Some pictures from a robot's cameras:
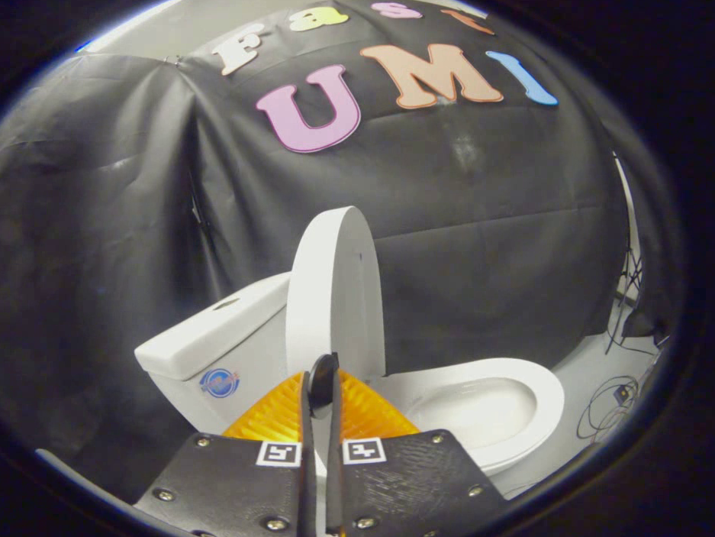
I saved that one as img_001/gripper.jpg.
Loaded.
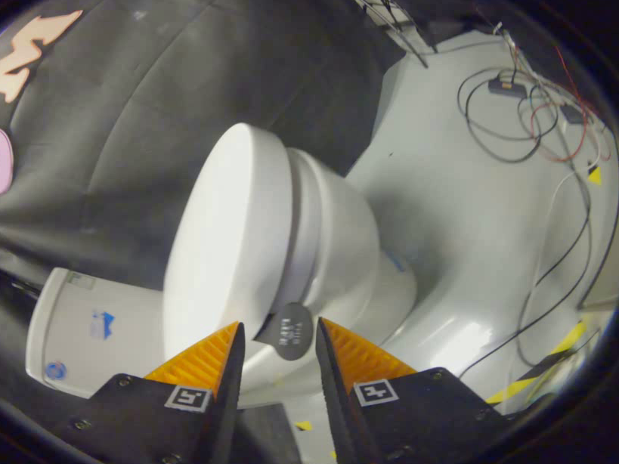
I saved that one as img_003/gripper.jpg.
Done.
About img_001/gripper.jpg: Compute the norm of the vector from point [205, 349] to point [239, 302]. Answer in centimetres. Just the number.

13.1

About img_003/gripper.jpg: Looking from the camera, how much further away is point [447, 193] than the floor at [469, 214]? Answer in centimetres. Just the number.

6.6

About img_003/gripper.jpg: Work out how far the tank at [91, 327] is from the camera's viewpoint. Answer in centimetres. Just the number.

29.6

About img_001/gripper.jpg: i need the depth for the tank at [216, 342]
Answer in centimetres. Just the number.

23.6

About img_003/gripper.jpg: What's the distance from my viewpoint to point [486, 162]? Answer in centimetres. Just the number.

40.0

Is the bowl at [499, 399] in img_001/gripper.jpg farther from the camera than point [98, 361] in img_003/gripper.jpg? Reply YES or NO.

YES

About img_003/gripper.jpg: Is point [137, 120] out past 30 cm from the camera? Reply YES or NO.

YES

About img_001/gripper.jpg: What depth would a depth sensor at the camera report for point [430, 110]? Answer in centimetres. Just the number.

55.9

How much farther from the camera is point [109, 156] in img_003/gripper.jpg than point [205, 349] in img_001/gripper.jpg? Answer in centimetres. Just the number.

25.0

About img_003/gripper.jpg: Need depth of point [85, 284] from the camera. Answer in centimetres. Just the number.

36.3

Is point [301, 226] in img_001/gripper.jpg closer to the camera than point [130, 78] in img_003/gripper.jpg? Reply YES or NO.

NO

